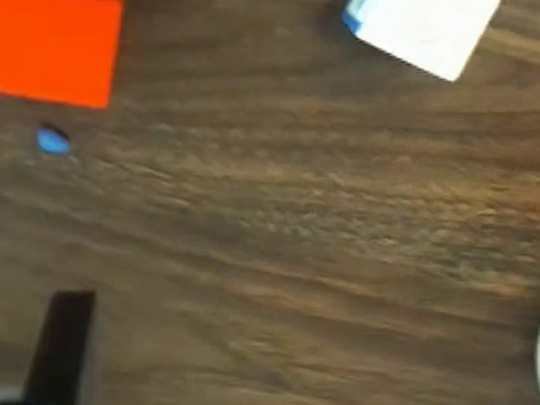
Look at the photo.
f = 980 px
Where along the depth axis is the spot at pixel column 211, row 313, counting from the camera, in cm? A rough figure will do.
32cm
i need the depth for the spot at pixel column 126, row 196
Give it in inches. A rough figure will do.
12in
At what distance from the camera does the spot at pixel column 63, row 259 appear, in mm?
305mm
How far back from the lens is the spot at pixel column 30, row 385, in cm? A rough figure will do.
13cm
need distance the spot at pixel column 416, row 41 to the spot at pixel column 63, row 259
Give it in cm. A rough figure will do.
13cm
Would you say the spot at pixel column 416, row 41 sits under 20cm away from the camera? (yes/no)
no
